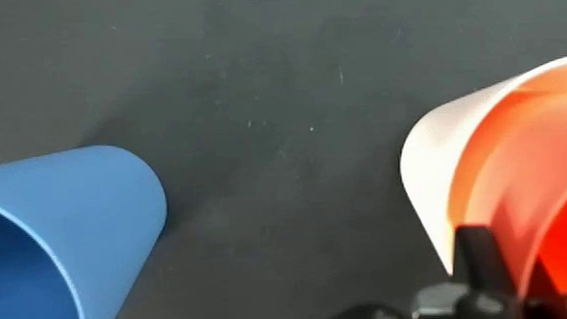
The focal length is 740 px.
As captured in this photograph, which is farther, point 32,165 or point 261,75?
point 261,75

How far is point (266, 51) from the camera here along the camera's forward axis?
35.3cm

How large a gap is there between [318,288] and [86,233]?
0.154 m

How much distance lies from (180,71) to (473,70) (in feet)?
0.456

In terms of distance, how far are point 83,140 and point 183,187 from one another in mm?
52

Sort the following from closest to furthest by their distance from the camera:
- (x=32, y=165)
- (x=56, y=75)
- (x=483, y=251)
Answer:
(x=483, y=251), (x=32, y=165), (x=56, y=75)

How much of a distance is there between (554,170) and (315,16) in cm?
21.3

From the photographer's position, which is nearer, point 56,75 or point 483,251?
point 483,251

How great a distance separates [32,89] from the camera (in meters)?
0.368

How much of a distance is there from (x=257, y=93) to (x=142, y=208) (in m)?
0.078

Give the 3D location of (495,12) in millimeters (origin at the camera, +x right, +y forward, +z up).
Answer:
(99, 338, 69)

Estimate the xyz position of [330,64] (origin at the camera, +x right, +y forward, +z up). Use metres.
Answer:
(0.023, 0.351, 0.045)

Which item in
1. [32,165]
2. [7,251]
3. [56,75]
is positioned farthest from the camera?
[56,75]

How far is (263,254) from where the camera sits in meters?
0.373

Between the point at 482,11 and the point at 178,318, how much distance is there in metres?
0.216

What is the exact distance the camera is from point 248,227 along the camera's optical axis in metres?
0.371

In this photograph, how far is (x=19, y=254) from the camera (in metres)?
0.352

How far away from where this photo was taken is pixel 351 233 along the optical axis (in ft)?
1.202

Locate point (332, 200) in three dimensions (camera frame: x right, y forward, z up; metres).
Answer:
(0.025, 0.364, -0.020)

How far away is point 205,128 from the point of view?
364mm

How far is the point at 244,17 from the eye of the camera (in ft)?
1.151

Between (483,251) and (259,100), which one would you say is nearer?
(483,251)

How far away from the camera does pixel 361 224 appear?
365 mm
